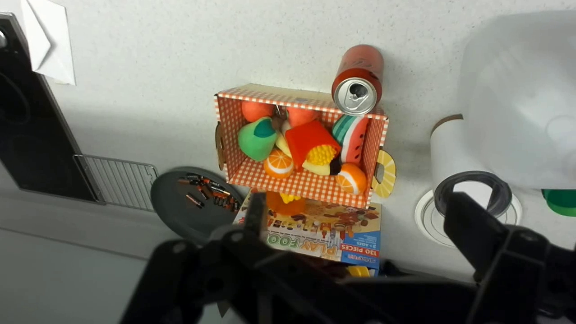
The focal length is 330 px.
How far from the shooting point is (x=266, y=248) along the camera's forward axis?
0.109 meters

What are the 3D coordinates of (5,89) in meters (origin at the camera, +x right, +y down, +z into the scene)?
(-0.692, -0.177, 0.812)

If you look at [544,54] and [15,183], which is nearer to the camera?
[544,54]

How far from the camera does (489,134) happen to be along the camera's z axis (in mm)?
373

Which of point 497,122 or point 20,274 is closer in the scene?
point 497,122

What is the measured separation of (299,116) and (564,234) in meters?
0.557

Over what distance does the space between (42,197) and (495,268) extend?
131.4cm

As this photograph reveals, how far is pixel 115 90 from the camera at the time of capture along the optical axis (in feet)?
2.403

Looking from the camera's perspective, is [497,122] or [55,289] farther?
[55,289]

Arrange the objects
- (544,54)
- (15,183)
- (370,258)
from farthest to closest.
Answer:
(15,183) → (370,258) → (544,54)

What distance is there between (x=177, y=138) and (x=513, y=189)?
27.49 inches

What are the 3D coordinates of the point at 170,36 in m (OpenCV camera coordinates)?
(-0.217, -0.232, 0.612)

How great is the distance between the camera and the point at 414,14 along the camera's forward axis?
1.561 ft

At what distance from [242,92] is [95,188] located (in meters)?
0.668

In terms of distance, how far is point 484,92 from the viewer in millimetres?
370

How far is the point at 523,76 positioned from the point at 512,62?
2.8 cm

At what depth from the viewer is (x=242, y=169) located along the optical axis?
668 millimetres

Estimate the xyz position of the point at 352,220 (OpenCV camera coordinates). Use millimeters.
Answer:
(134, 122, 690)

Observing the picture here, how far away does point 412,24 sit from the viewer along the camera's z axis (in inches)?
19.07

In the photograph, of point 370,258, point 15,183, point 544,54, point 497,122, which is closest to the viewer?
point 544,54

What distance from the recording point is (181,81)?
0.667m

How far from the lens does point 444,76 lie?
1.692 ft

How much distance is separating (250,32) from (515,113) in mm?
411
